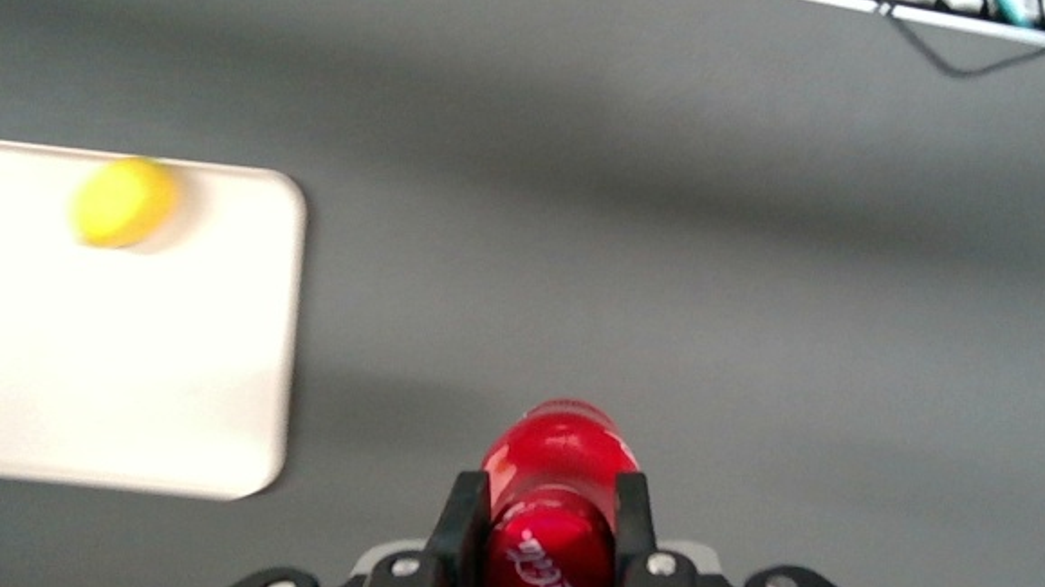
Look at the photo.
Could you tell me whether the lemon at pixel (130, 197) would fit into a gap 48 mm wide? No.
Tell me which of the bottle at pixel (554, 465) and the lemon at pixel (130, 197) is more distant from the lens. lemon
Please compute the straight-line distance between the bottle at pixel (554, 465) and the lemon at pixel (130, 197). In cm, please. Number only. 50.0
